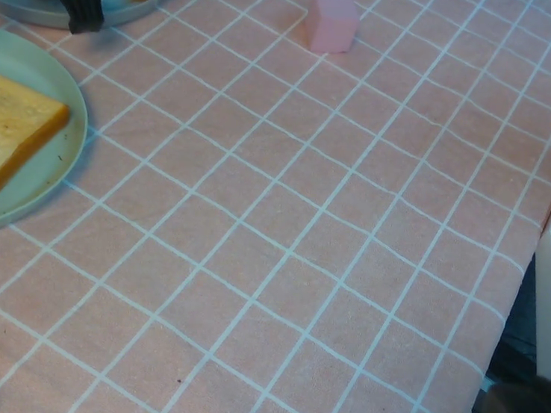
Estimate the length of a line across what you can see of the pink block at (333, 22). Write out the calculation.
Real size ~ 5.1 cm
Opposite edges: (304, 22), (358, 22)
Size in pixels = 358 - 304 = 54 px
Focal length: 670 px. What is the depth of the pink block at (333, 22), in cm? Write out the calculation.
Distance = focal length * real size / size in pixels = 670 * 5.1 / 54 = 63.3 cm
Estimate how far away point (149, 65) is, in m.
0.58
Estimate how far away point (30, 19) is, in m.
0.55
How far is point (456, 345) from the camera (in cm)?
47.0
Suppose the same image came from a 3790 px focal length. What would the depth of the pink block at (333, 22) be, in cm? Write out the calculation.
Distance = focal length * real size / size in pixels = 3790 * 5.1 / 54 = 357.9 cm
